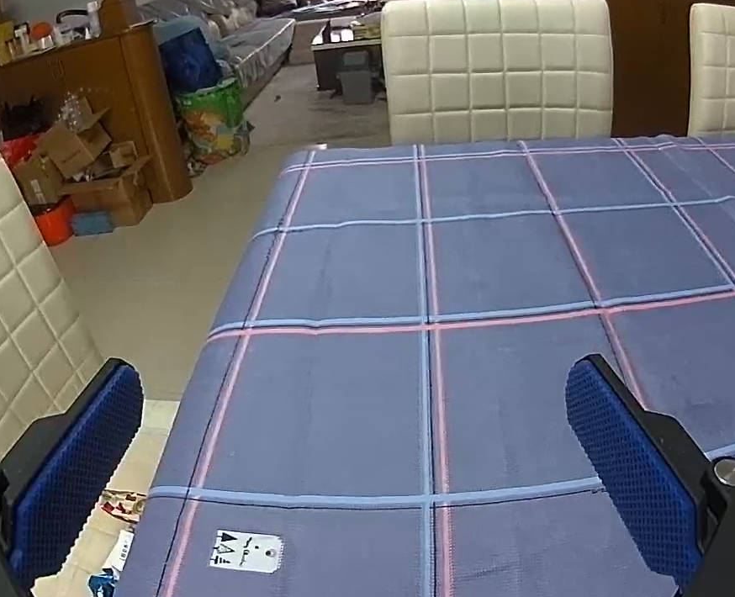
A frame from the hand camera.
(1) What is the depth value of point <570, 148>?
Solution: 68.0 cm
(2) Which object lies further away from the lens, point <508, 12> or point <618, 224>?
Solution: point <508, 12>
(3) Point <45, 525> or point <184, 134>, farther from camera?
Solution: point <184, 134>
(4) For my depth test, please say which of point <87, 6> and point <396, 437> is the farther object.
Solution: point <87, 6>
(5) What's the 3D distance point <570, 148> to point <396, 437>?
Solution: 52.5 cm
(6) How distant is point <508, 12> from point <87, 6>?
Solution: 205.8 cm
